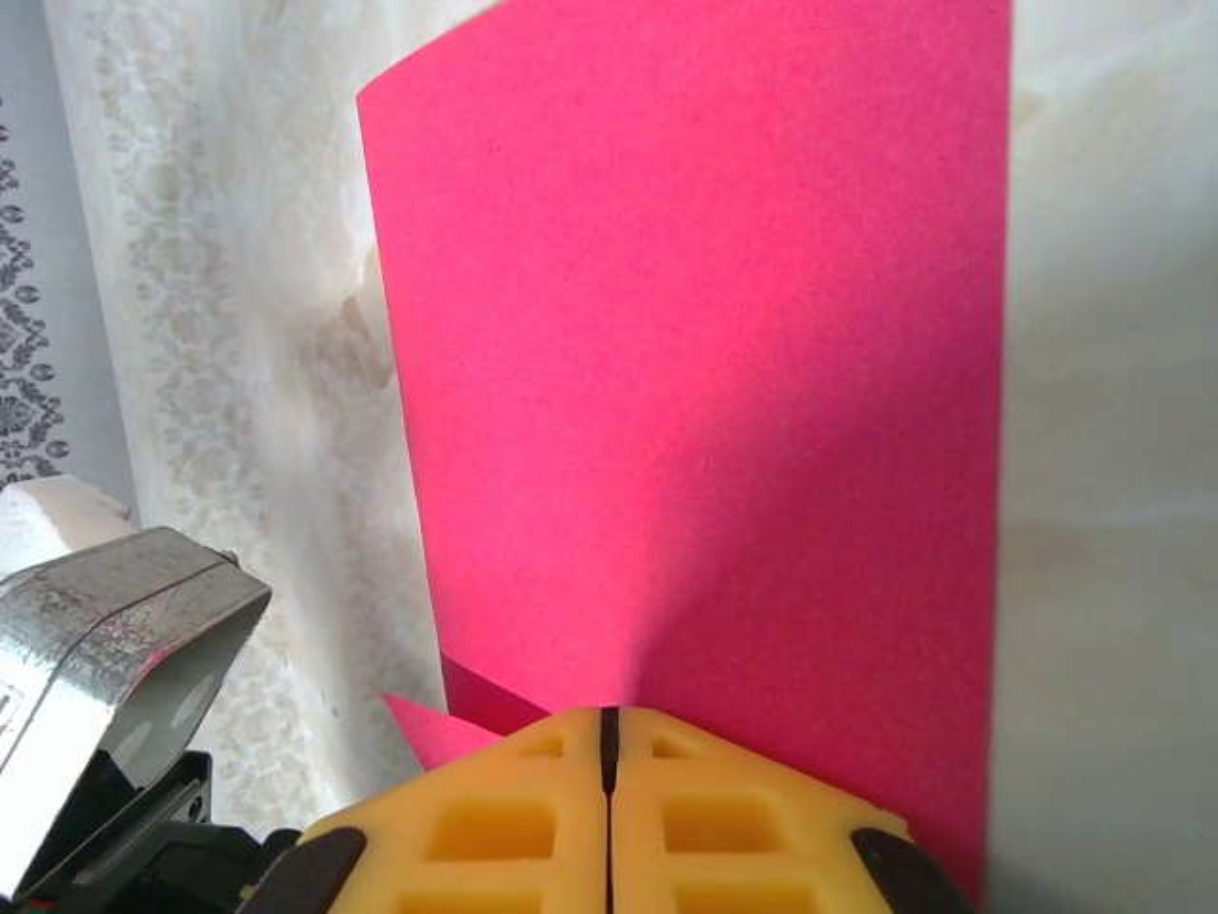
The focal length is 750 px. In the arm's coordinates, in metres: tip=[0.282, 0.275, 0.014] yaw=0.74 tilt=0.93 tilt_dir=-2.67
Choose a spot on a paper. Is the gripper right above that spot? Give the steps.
Paper: at (699, 381)
Going straight down, the gripper lands at: (649, 731)
Gap right in the image ≈ 0.008 m
Gap up in the image ≈ 0.046 m
Image right, in the arm's axes = (cos(yaw), sin(yaw)) = (cos(0.74), sin(0.74)) = (0.738, 0.674)
Image up, in the arm's axes = (-sin(yaw), cos(yaw)) = (-0.674, 0.738)
Move = gap right × image right + gap up × image up = 0.008 × (0.738, 0.674) + 0.046 × (-0.674, 0.738) = (-0.025, 0.039) m
Target = tip + move = (0.282, 0.275) + (-0.025, 0.039) = (0.257, 0.314) m
Distance to move = √((-0.025)² + 0.039²) = 0.046 m
Lined up (within 0.02 m)? 0.046 ≥ 0.02, so no
